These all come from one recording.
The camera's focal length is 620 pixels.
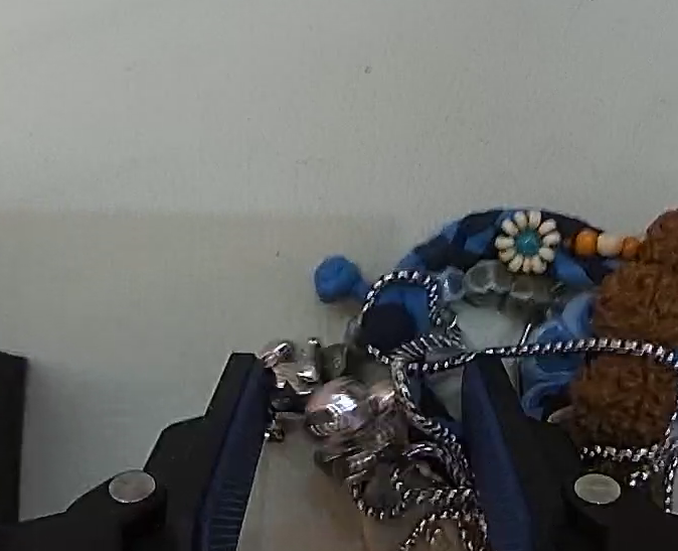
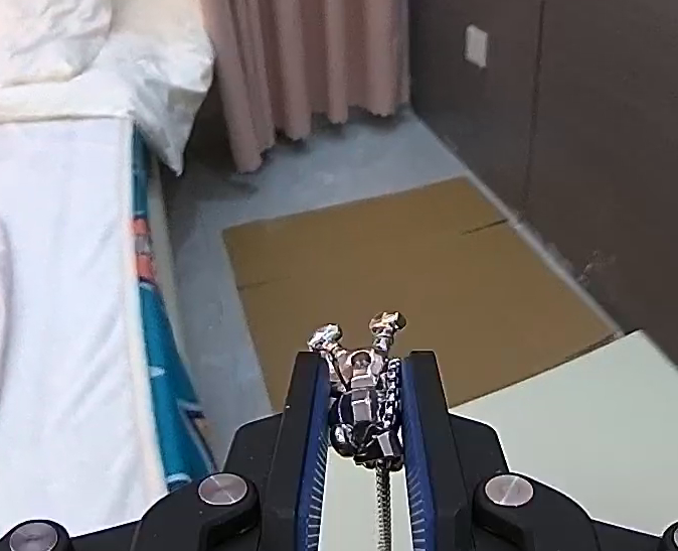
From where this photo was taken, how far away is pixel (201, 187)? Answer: Approximately 172 cm.
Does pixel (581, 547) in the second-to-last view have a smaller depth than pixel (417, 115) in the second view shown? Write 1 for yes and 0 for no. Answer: 1
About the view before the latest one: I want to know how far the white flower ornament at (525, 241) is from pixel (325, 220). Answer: Approximately 5 cm.
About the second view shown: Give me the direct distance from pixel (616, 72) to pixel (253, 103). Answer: Approximately 96 cm.
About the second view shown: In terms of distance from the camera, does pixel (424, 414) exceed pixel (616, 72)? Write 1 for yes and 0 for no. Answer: 0
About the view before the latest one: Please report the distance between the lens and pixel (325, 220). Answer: Approximately 14 cm.
